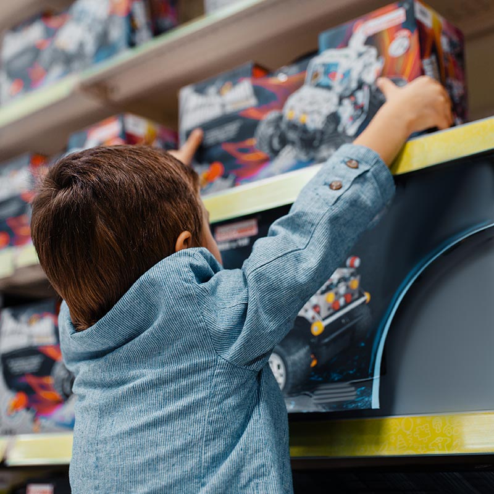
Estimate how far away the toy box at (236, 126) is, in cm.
102.7
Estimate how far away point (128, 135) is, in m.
1.209
